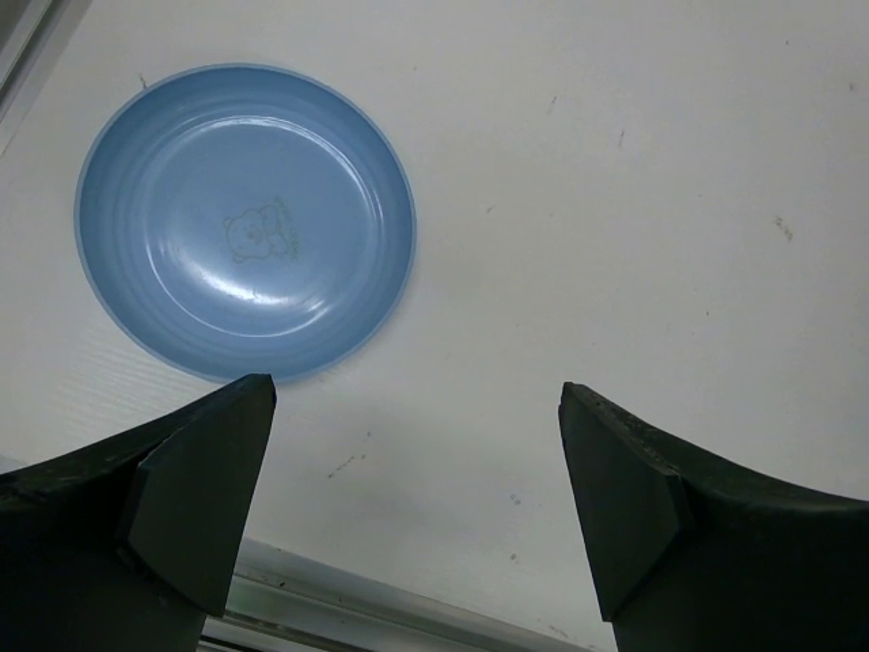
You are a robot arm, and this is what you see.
I need to center on the blue plate at pixel (246, 224). Shift left or right? Answer in JSON. -> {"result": "left"}
If the end effector travels 30cm straight along where it's pointed, does it stop short of the blue plate at pixel (246, 224)? Answer in JSON. -> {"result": false}
